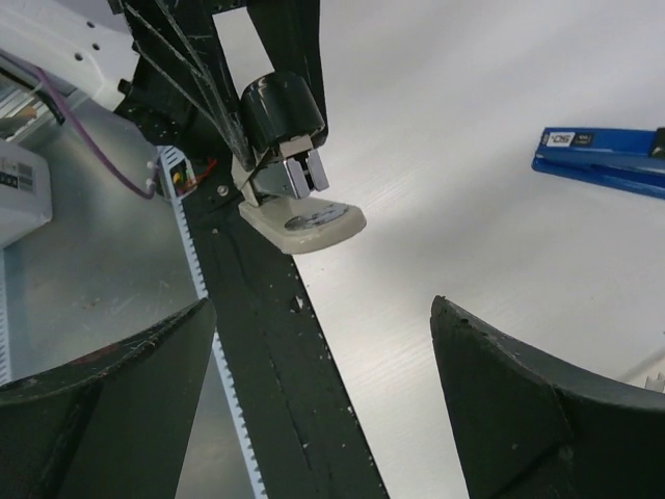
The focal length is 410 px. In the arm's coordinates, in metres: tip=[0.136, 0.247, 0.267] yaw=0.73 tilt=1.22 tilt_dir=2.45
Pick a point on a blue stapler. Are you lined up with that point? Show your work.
Blue stapler: at (624, 160)
Going straight down, the gripper lands at: (426, 355)
Gap right in the image ≈ 0.173 m
Gap up in the image ≈ 0.141 m
Image right, in the arm's axes = (cos(yaw), sin(yaw)) = (cos(0.73), sin(0.73)) = (0.745, 0.667)
Image up, in the arm's axes = (-sin(yaw), cos(yaw)) = (-0.667, 0.745)
Move = gap right × image right + gap up × image up = 0.173 × (0.745, 0.667) + 0.141 × (-0.667, 0.745) = (0.035, 0.220) m
Goal = tip + move = (0.136, 0.247) + (0.035, 0.220) = (0.171, 0.467) m
Distance to move = √(0.035² + 0.220²) = 0.223 m
Lined up (within 0.02 m)? 0.223 ≥ 0.02, so no
